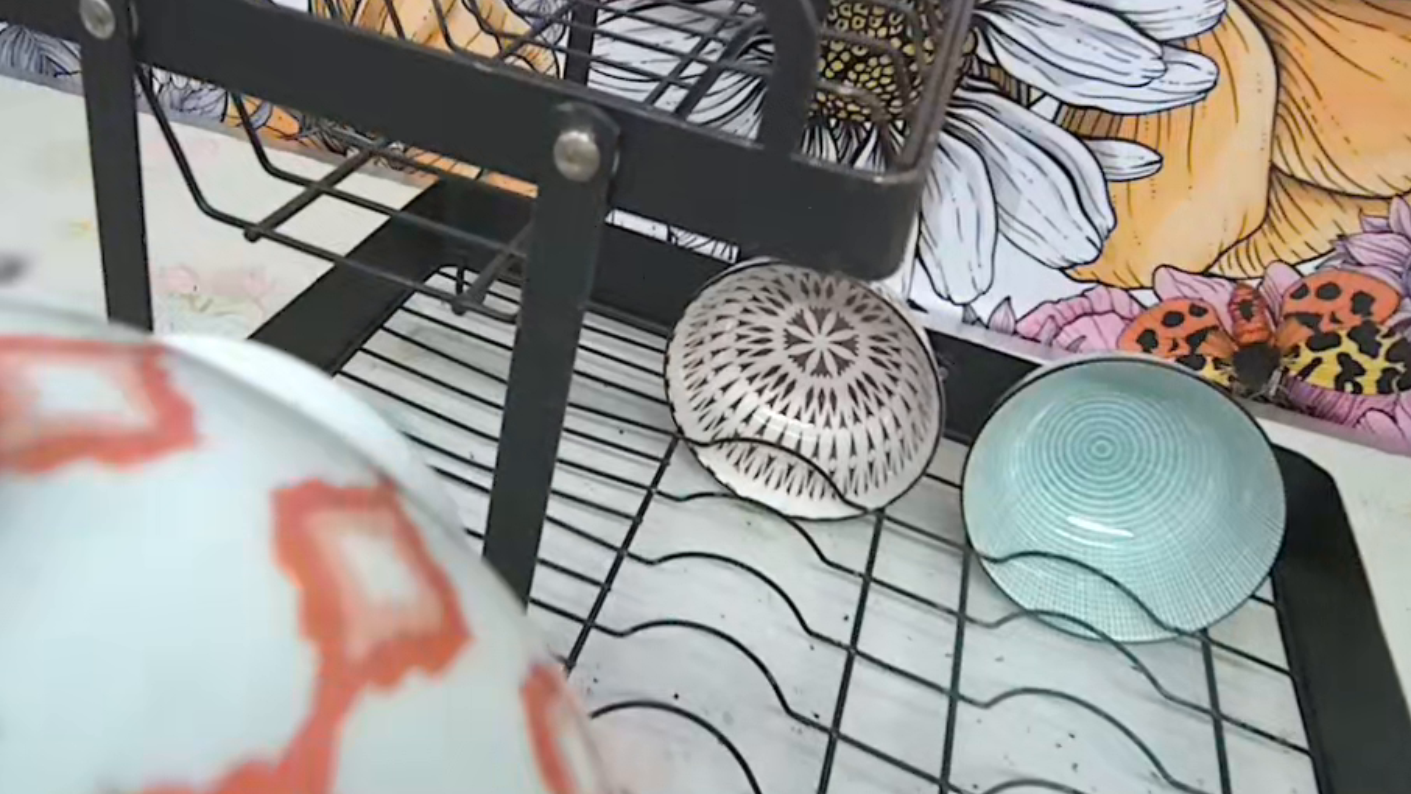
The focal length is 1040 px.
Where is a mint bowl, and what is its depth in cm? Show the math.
Position in the image: (1122, 497)
Opposite edges: (1068, 627), (1183, 372)
Size in pixels = √((1183 − 1068)² + (627 − 372)²) = 280 px
Real size ≈ 10.4 cm
Depth = focal length × real size ÷ size in pixels = 1040 × 10.4 ÷ 280 = 38.6 cm
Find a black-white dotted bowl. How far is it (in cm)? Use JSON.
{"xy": [807, 385], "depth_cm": 47.1}
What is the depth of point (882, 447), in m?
0.446
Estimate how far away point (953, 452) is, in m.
0.473
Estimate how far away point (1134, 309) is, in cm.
60.7
